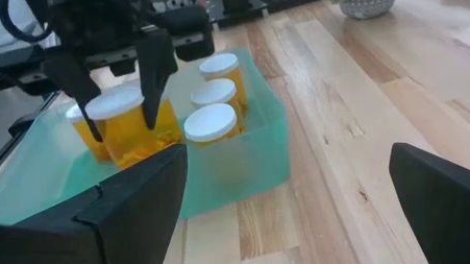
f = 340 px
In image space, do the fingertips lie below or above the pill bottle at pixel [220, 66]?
below
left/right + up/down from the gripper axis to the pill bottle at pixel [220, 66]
5.2 centimeters to the left; 4.1 centimeters down
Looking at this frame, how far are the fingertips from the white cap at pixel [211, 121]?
17.3 centimeters
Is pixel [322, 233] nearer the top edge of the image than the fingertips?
no
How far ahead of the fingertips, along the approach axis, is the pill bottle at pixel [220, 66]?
26.0 centimeters
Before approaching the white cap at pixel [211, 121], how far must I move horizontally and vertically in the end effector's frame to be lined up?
4.9 centimeters to the left; 5.9 centimeters down
